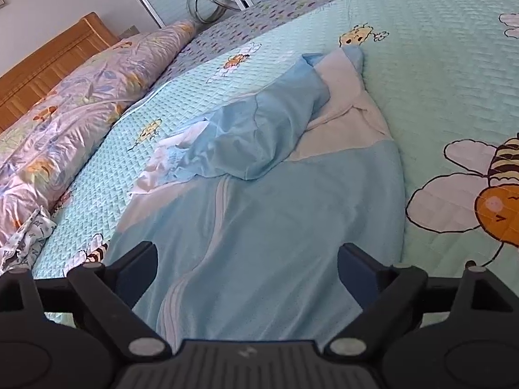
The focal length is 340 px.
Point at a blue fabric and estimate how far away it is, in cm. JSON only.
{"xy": [249, 135], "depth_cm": 49.6}
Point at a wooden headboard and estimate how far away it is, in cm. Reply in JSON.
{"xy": [40, 69], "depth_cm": 149.7}
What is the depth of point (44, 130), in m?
1.00
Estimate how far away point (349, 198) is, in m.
0.32
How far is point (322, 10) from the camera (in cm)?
85.9
